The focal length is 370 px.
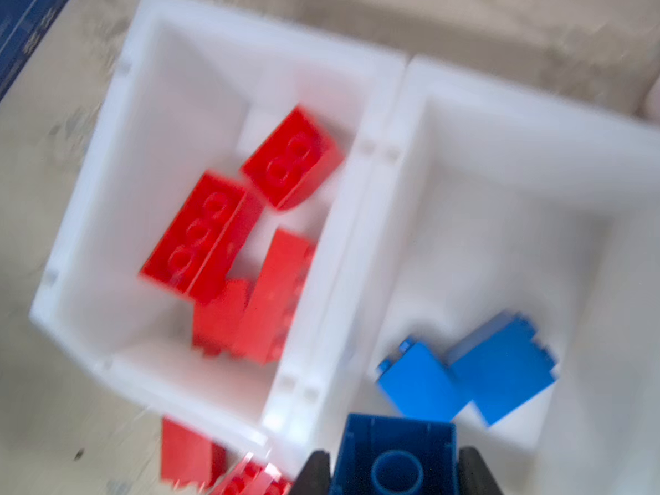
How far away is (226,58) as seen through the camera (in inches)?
7.58

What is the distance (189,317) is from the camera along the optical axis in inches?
9.77

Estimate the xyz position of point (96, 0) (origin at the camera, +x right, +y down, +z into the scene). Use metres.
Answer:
(-0.158, -0.160, 0.298)

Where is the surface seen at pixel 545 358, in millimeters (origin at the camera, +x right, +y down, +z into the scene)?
(98, 47, 154)

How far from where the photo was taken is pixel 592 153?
12.4cm

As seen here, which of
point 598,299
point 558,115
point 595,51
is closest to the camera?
point 558,115

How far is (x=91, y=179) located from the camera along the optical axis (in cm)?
18.1

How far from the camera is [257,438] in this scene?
0.180 m

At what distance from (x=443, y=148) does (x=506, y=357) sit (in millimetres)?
99

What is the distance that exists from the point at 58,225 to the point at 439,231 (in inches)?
9.98

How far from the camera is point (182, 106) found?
8.16 inches

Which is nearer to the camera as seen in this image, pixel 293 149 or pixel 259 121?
pixel 293 149

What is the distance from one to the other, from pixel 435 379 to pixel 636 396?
8.9 centimetres

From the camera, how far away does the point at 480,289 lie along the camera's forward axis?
0.194 metres

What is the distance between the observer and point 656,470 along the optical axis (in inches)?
4.00

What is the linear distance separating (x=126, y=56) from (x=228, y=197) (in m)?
0.073

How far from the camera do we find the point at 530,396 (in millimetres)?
155

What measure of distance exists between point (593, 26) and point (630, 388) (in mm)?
187

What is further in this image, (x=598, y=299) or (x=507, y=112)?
(x=598, y=299)

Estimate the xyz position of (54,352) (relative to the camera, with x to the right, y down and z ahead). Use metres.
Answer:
(-0.176, 0.065, 0.277)

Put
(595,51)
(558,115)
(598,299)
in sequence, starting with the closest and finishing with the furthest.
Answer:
(558,115) < (598,299) < (595,51)

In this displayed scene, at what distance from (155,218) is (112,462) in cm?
15.2

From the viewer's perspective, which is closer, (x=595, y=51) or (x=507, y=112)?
(x=507, y=112)
